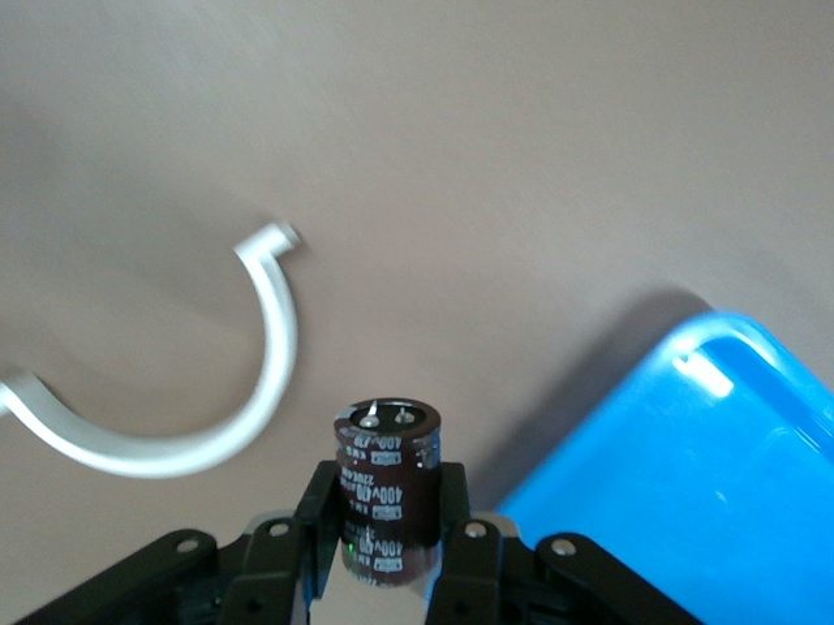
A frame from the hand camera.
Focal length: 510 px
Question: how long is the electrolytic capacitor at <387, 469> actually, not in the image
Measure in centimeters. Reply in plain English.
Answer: A ruler laid along the electrolytic capacitor at <387, 469> would read about 5.1 cm.

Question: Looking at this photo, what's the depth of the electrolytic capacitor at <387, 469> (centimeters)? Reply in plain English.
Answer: The electrolytic capacitor at <387, 469> is at a depth of 13.0 cm.

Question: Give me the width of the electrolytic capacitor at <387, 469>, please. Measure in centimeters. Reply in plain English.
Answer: The estimated width of the electrolytic capacitor at <387, 469> is 2.7 cm.

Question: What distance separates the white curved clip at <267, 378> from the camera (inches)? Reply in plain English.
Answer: From the viewpoint of this photo, the white curved clip at <267, 378> is 10.7 in away.

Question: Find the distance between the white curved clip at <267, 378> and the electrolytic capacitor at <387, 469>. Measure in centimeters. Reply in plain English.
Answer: The direct distance between the white curved clip at <267, 378> and the electrolytic capacitor at <387, 469> works out to 16.0 cm.

